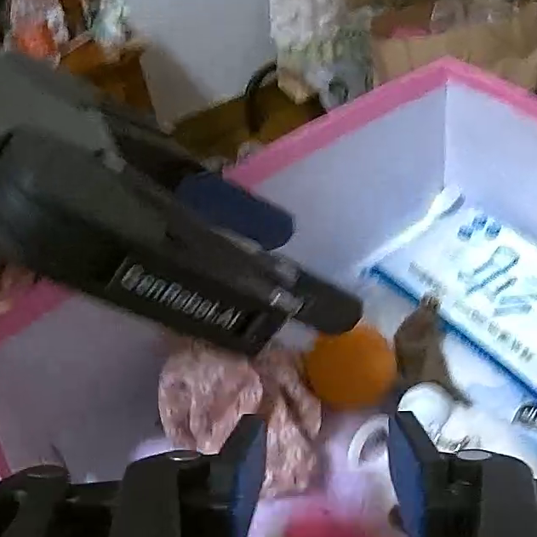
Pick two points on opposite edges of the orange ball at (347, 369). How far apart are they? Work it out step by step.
Physical span ≈ 3.8 cm
Endpoints: (308, 383), (394, 354)
Span in the image = √((394 − 308)² + (383 − 354)²) = 91 px
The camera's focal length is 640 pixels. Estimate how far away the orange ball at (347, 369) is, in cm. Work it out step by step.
Distance from the camera = focal length × physical span ÷ span in the image = 640 × 3.8 ÷ 91 = 26.7 cm
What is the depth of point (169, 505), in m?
0.081
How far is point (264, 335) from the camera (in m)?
0.168
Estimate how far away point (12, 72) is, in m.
0.168
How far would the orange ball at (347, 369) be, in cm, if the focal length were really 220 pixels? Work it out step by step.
Distance from the camera = focal length × physical span ÷ span in the image = 220 × 3.8 ÷ 91 = 9.2 cm
